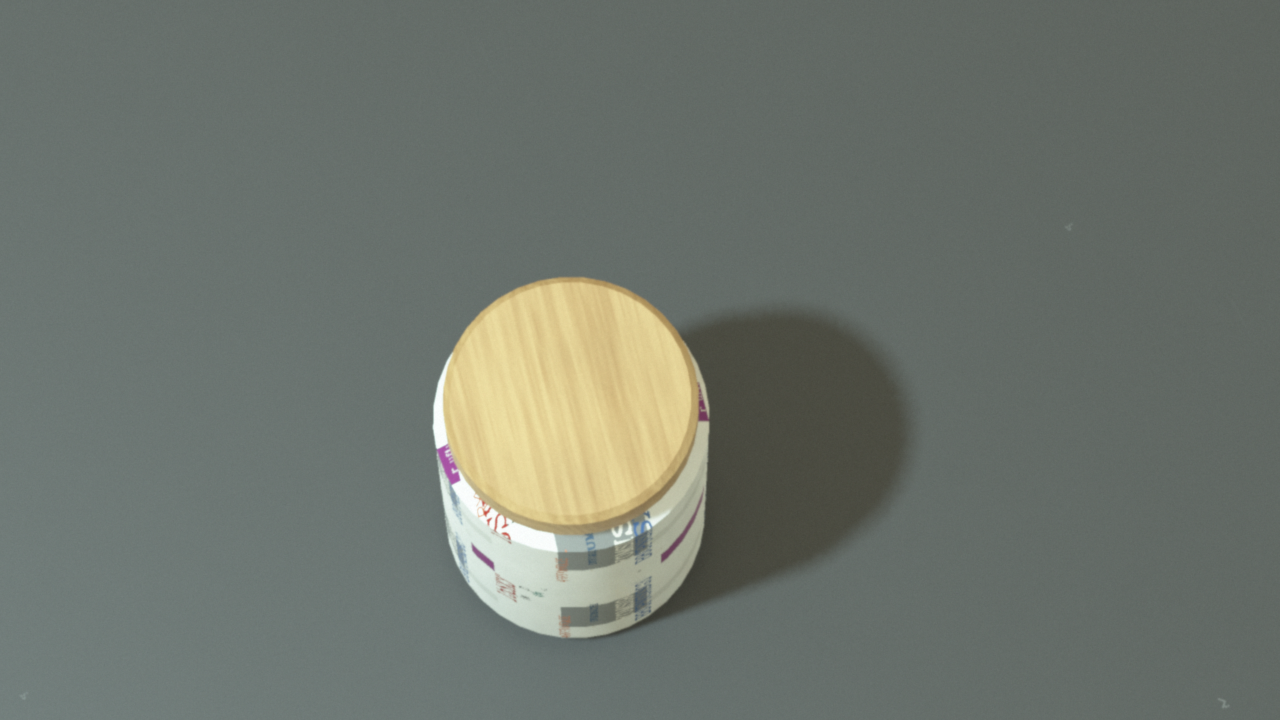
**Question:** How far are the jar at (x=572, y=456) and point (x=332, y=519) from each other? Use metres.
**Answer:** 0.14 m

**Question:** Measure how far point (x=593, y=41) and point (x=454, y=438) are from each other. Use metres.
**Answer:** 0.20 m

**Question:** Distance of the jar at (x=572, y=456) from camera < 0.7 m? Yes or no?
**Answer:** no

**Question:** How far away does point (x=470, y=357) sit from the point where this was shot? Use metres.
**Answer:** 1.43 m

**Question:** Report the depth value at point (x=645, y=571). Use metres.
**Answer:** 1.49 m

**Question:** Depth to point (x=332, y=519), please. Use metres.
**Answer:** 1.55 m

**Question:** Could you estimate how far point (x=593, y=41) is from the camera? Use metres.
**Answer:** 1.59 m

